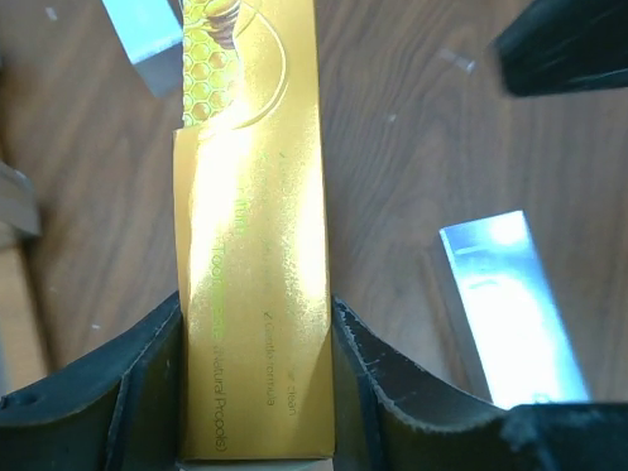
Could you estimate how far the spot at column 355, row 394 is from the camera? approximately 8.7 cm
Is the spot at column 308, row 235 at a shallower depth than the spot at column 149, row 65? yes
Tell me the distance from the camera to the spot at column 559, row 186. approximately 30.1 cm
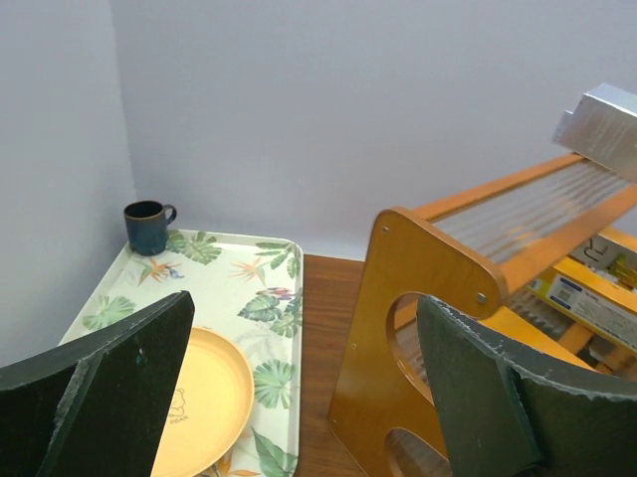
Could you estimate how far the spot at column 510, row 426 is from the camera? approximately 7.9 cm
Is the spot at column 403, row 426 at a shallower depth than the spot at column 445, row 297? no
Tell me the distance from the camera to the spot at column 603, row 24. approximately 54.3 cm
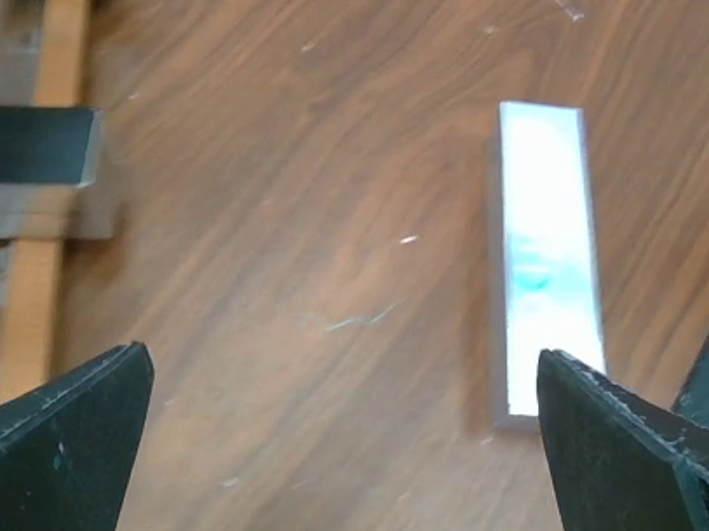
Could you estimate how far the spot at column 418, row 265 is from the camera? approximately 36.0 cm
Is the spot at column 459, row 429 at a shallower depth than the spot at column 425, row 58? yes
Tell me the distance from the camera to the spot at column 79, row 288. approximately 33.8 cm
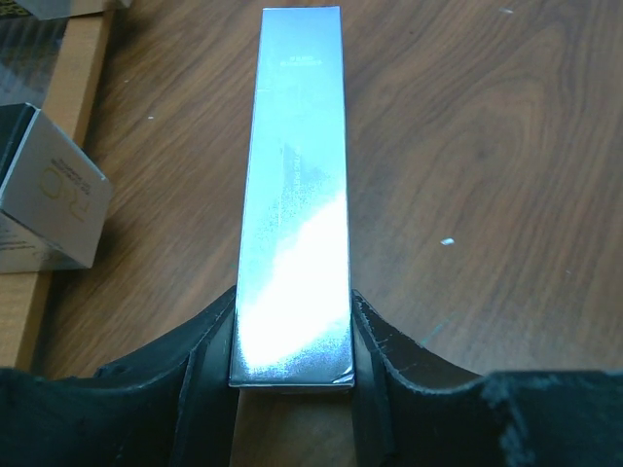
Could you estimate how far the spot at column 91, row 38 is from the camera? approximately 21.3 cm
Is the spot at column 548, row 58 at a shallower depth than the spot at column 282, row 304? no
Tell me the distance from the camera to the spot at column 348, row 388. approximately 7.2 cm
